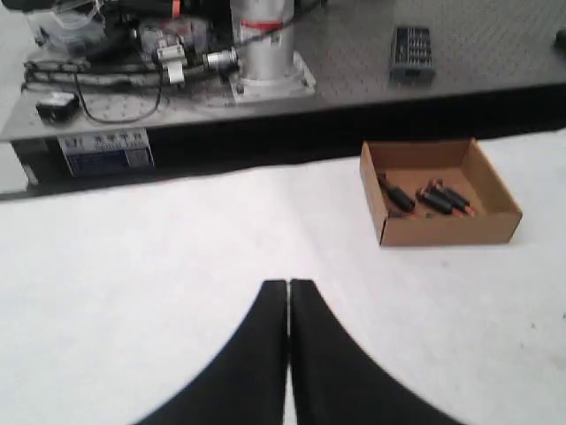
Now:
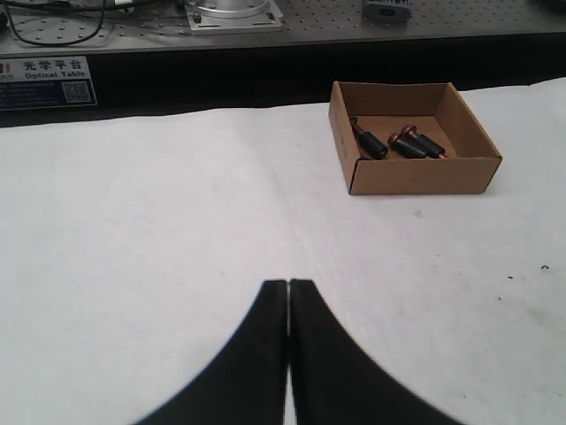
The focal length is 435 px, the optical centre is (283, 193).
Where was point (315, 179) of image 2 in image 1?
[347, 232]
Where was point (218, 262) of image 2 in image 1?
hidden
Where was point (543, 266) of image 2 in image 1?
[564, 316]
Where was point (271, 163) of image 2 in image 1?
[307, 217]
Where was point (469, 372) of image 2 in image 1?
[492, 417]
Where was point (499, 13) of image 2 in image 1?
[521, 66]
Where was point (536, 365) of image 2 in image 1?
[557, 410]
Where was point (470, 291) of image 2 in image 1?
[494, 339]
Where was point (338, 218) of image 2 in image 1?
[368, 269]
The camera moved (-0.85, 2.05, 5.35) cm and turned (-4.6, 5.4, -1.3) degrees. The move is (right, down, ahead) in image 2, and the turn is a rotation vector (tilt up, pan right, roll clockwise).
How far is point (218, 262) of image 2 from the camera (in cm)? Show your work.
Match in image 1: hidden, so can't triangulate
Estimated depth: about 38.3 cm
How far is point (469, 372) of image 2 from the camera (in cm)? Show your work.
Match in image 1: (492, 417)
Lens distortion: small
With the camera's turn undone = (492, 417) rotated by (4.6, -5.4, 1.3) degrees = (433, 371)
Disparity in x = 433 - 469 = -36 px
Pixels from centre = 433 - 283 = 150 px
Depth = (focal length * move right - pixels from centre * move ahead) / disparity = (435 * (-0.85) - 150 * 5.35) / (-36) = (-369.75 - 802.5) / (-36) = -1172.25 / (-36) = 32.6 cm
